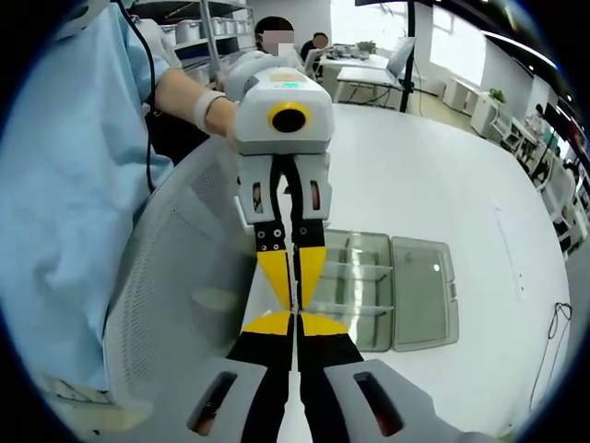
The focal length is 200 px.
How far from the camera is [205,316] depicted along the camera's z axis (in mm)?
259

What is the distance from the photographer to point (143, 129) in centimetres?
18.1

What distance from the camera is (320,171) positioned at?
0.161 meters

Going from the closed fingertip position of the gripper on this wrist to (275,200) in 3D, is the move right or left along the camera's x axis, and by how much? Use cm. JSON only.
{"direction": "left", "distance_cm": 2.0}

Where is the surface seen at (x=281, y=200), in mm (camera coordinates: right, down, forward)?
(-27, -50, 377)

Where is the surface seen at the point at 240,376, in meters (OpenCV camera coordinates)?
(-0.018, 0.049, 0.048)

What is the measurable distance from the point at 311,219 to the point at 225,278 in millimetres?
223

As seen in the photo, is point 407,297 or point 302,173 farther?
point 407,297

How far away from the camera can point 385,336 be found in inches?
7.63

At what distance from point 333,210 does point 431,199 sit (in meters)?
0.231

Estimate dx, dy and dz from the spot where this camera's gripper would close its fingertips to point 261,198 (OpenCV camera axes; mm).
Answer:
(-30, -83, 23)

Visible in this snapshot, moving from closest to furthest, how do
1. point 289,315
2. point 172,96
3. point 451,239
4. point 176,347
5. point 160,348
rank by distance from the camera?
point 289,315 → point 160,348 → point 176,347 → point 172,96 → point 451,239

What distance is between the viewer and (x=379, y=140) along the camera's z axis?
48.2cm

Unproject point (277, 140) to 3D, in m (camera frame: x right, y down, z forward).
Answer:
(-0.014, -0.064, 0.137)

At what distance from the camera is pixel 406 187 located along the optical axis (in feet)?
1.221

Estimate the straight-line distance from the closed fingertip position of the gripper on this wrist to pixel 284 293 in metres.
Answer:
0.021

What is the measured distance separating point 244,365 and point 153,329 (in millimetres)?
201

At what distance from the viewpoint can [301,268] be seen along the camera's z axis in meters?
0.141

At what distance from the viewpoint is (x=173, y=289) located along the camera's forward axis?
0.226m

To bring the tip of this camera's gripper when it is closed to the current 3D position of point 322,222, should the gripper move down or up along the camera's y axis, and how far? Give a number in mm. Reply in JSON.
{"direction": "up", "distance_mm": 64}

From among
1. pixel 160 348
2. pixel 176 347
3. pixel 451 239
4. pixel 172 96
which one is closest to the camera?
pixel 160 348

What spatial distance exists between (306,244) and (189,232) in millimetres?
206

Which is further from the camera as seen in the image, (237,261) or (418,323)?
(237,261)

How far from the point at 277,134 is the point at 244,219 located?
68 mm

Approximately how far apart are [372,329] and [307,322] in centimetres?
19.0

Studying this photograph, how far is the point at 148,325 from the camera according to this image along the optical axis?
159 millimetres

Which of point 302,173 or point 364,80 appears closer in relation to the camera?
point 302,173
